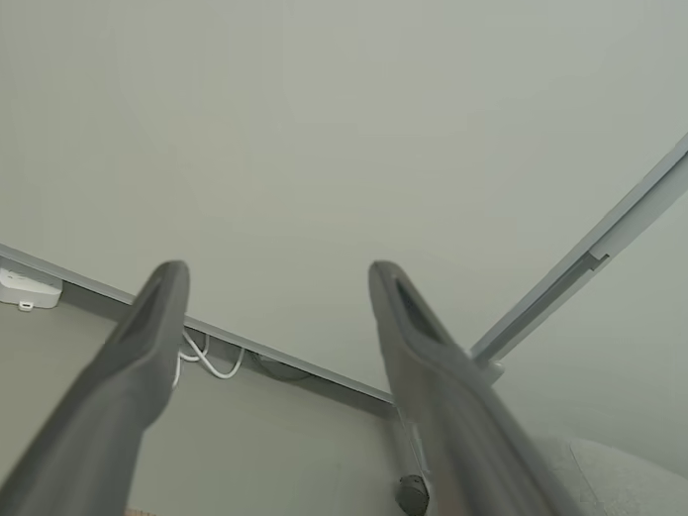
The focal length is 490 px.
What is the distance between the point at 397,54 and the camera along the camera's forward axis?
60.1cm

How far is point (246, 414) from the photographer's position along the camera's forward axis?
0.80 metres

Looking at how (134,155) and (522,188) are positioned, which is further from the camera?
(522,188)

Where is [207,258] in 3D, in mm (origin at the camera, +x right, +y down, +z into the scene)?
(-208, 1, 722)

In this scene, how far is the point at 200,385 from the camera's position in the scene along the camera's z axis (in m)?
0.79

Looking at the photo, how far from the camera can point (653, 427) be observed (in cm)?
112.1

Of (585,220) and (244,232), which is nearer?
(244,232)

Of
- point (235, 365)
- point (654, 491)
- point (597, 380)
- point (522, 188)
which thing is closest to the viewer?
point (654, 491)

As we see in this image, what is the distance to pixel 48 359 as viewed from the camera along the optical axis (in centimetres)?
65.5

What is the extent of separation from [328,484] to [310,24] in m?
0.69

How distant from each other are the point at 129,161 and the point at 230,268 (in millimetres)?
218

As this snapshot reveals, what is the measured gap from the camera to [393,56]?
602 millimetres

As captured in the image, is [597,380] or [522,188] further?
[597,380]

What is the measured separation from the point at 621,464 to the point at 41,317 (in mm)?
824

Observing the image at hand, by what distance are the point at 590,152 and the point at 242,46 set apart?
1.671 ft

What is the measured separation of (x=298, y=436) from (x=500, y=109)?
0.61 m

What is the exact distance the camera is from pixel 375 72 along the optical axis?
609mm

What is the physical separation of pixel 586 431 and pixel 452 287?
53.9cm

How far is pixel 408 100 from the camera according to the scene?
2.084 feet

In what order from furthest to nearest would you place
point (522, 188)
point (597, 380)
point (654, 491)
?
point (597, 380) → point (522, 188) → point (654, 491)

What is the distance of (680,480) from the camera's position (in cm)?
68.2

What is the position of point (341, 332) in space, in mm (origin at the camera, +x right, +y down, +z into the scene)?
(-5, 127, 841)

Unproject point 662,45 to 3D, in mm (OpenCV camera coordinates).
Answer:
(414, -277, 646)
